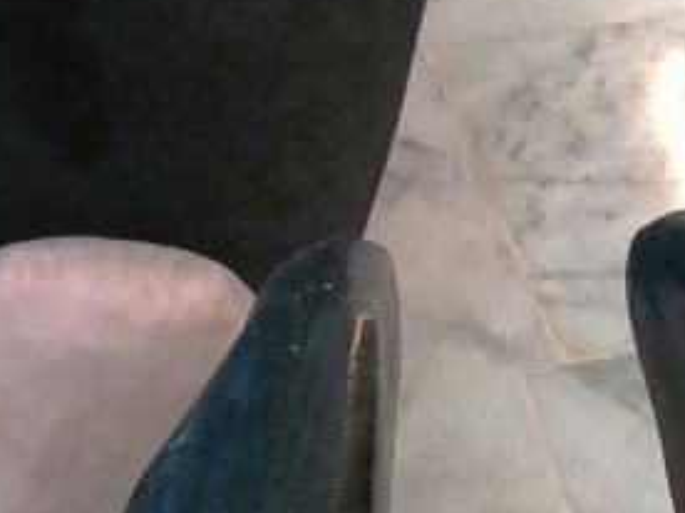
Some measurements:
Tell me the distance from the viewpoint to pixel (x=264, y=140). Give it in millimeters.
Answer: 365 mm
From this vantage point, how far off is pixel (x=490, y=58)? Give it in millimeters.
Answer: 848 mm
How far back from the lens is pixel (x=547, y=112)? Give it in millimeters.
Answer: 816 mm
